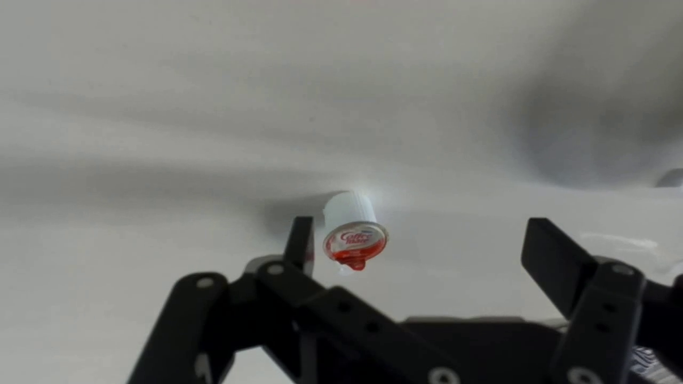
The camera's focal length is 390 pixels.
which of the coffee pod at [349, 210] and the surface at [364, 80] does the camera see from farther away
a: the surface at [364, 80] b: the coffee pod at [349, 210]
b
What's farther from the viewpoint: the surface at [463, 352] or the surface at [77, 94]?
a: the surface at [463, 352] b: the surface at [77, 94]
b
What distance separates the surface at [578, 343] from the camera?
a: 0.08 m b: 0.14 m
a
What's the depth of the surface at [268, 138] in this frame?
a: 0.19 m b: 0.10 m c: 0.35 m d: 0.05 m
a
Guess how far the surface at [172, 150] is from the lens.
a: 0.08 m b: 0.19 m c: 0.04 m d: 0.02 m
b
